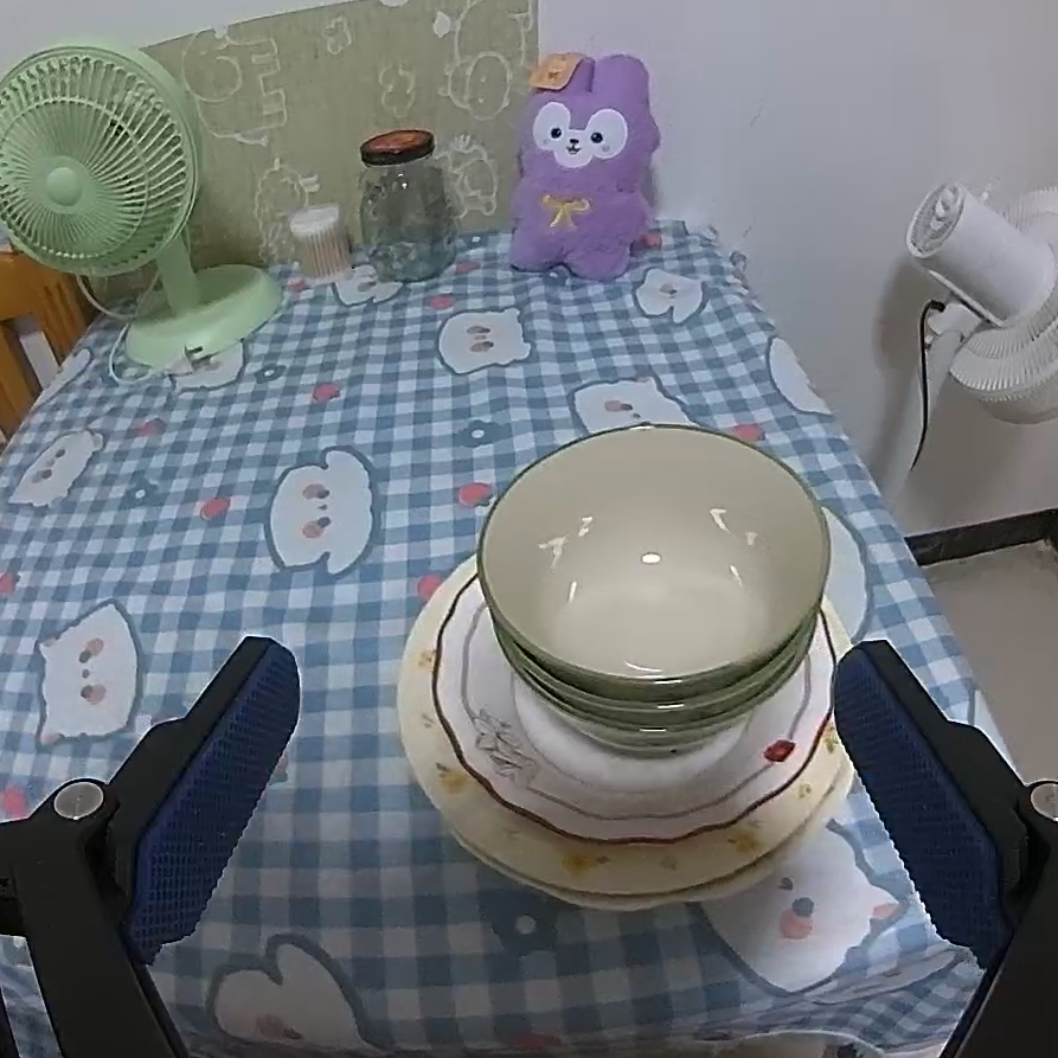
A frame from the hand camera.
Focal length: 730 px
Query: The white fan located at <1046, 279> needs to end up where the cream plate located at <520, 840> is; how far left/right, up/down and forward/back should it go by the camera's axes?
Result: left by 53.4 cm, down by 33.4 cm and back by 39.0 cm
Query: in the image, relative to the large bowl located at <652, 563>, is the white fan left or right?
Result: right
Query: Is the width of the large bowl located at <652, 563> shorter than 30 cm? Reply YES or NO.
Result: YES
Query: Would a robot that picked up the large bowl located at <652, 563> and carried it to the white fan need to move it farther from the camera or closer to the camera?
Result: farther
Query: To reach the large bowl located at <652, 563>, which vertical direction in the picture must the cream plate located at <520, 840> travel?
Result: up
